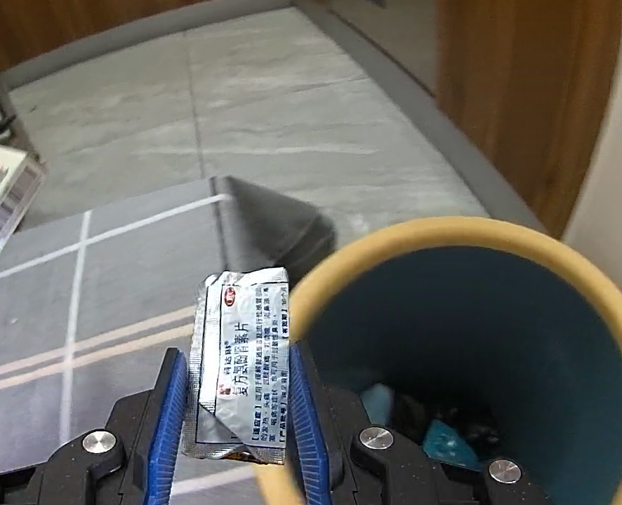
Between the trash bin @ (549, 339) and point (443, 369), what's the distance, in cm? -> About 11.7 cm, straight-line.
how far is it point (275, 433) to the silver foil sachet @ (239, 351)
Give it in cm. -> Best guess: 2.5 cm.
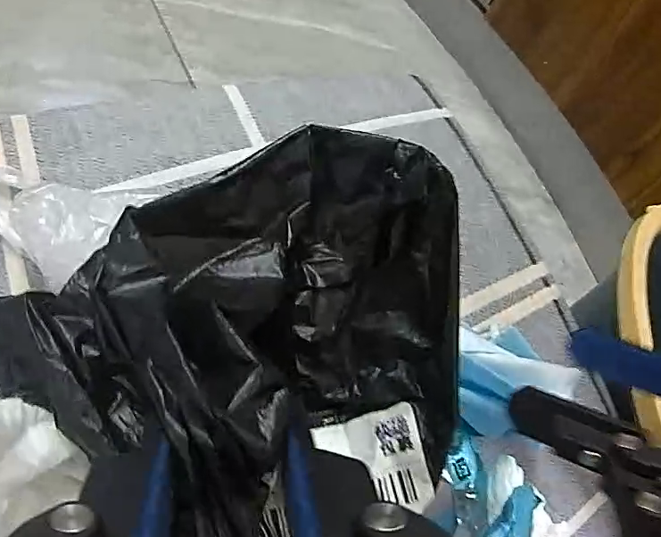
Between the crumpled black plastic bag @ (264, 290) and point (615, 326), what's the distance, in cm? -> About 28.3 cm, straight-line.
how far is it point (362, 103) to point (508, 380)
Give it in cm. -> Best guess: 19.4 cm.
